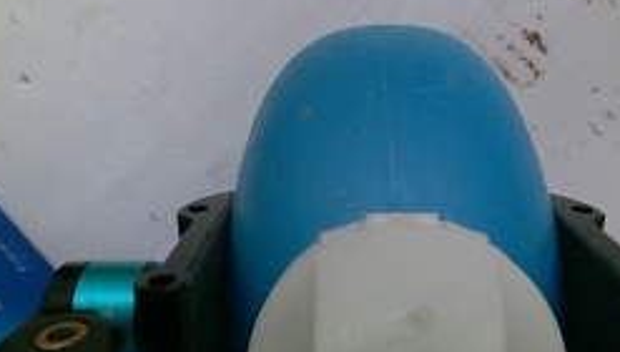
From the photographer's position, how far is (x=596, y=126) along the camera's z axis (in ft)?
0.901

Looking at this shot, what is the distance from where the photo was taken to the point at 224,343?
9.3 centimetres

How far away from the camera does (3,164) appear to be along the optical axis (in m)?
0.300

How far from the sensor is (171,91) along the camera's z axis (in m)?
0.294

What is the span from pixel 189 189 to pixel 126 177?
3.4cm

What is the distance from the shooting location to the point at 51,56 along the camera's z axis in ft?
0.986

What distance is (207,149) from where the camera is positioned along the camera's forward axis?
291mm

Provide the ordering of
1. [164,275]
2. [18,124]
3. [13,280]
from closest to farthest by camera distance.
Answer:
[164,275] → [13,280] → [18,124]

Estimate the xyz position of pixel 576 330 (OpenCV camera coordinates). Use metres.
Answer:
(0.045, 0.026, 0.088)

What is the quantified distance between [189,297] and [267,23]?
0.770 feet

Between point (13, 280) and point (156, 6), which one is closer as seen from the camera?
point (13, 280)

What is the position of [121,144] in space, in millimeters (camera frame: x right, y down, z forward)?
(-99, -16, 295)

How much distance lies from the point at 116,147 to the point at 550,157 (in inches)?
8.93

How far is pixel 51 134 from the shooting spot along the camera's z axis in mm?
299

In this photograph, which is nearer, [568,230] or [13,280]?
[568,230]

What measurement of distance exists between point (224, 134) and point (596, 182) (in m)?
0.194

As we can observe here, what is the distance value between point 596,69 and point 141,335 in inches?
10.74

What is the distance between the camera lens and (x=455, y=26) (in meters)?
0.283

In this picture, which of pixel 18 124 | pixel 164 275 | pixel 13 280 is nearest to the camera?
pixel 164 275

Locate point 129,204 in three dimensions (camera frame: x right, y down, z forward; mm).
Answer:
(-95, 16, 293)

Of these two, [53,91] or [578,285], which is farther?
[53,91]

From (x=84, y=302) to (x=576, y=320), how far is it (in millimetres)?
79

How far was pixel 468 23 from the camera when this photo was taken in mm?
282
